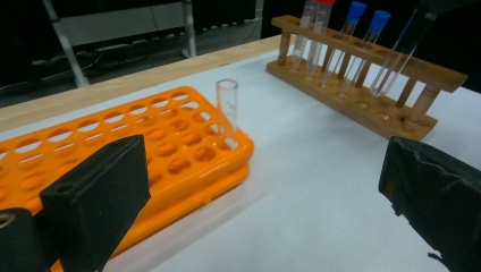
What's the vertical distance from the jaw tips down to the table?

I'd estimate 4.4 inches.

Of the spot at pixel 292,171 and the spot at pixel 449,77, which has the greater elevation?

It's the spot at pixel 449,77.

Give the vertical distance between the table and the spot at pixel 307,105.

It's 0.0 inches up.

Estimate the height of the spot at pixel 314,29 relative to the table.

It's 3.5 inches up.

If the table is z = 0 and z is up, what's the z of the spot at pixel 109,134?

It's 1.9 inches up.

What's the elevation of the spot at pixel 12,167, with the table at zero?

It's 1.9 inches up.

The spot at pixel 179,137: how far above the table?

It's 1.9 inches up.

